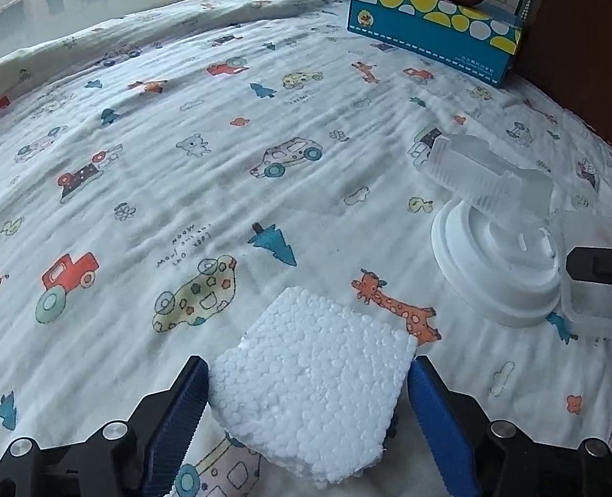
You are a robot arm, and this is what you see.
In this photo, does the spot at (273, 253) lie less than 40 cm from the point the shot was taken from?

yes

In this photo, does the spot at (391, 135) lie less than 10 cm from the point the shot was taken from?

no

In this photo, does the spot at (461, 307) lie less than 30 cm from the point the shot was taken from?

yes

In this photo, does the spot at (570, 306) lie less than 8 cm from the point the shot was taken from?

no

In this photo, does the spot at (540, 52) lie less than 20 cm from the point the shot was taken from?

no

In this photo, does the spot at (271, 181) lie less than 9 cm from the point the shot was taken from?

no

